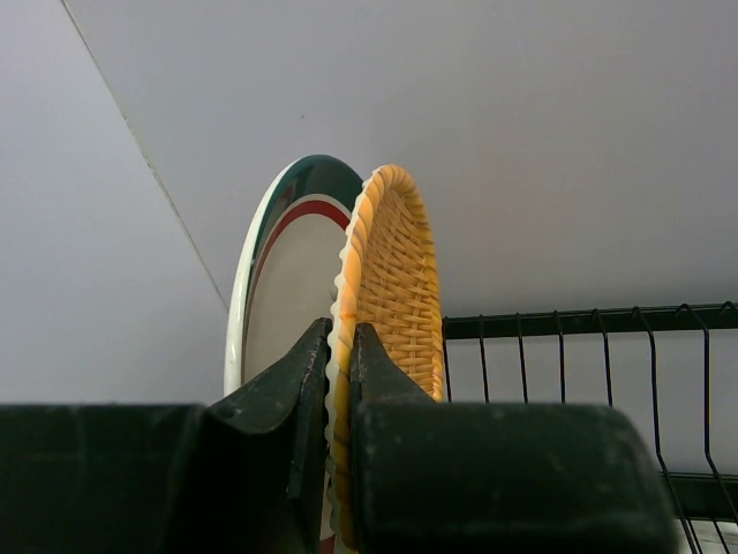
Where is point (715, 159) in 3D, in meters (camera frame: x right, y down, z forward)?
(0.174, -0.059, 0.219)

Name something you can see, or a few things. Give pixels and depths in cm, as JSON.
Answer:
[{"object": "round woven orange-yellow plate", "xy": [405, 289], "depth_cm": 20.9}]

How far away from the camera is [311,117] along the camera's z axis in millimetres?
246

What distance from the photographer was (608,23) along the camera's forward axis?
196 millimetres

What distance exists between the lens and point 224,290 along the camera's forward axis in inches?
12.94

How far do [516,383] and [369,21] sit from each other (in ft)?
0.839

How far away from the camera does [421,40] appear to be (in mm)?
215

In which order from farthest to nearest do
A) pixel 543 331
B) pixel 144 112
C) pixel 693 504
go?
pixel 693 504
pixel 543 331
pixel 144 112

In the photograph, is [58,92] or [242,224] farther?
[242,224]

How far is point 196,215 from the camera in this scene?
0.966 feet

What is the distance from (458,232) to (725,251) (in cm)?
14.4

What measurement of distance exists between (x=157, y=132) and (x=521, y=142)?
0.206m

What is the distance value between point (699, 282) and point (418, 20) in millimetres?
214

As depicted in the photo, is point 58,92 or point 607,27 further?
point 58,92

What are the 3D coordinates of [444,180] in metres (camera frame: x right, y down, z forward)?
(0.047, -0.056, 0.255)

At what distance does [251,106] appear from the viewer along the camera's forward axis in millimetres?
247

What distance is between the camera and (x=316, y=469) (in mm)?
90

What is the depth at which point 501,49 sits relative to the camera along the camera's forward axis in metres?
0.211
